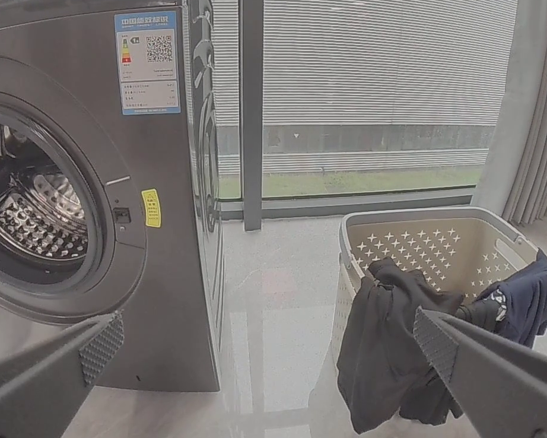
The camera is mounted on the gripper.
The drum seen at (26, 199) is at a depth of 24.3 in.
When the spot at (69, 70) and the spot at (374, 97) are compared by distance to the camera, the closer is the spot at (69, 70).
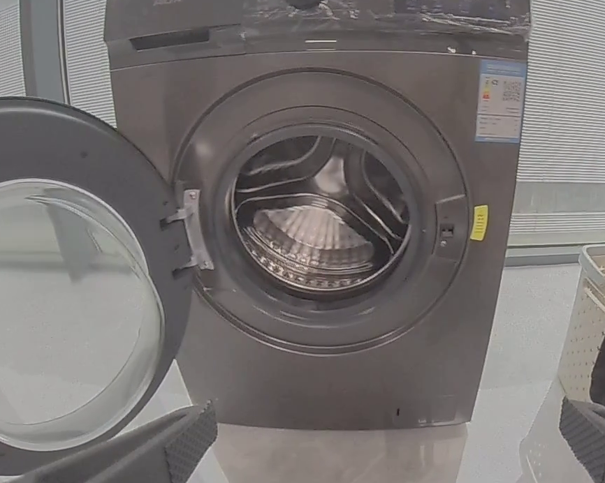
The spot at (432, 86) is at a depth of 16.3 in.
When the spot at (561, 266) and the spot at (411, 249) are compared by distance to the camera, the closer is the spot at (411, 249).
